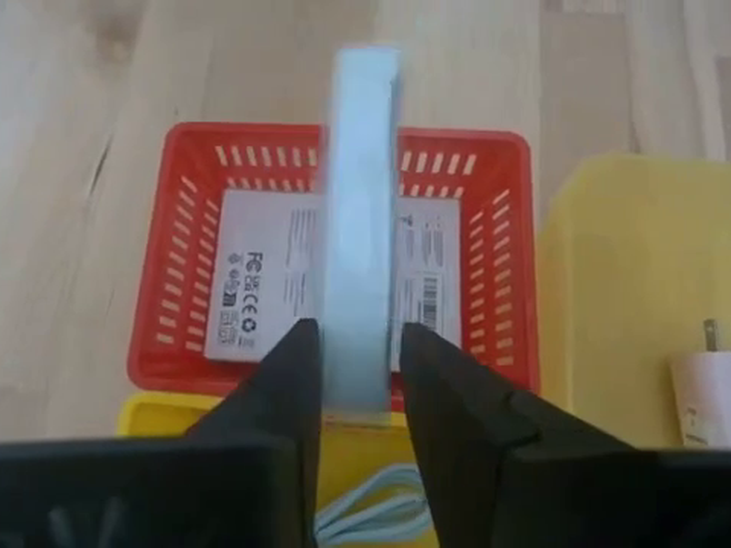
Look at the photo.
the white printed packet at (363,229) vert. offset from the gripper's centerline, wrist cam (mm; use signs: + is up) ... 26
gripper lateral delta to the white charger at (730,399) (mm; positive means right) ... 159
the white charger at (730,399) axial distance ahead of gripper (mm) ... 75
